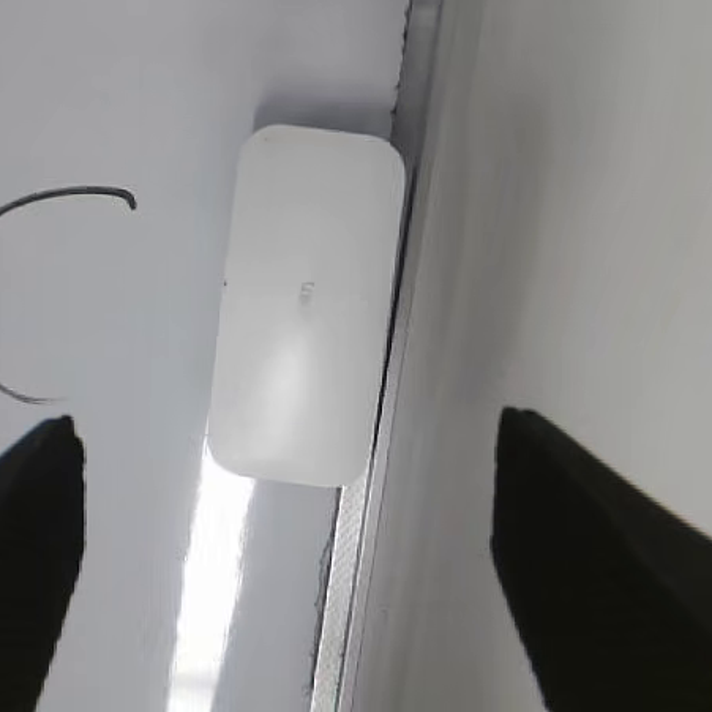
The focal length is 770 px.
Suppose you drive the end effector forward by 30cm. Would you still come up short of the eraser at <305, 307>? No.
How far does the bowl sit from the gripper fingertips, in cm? Not found.
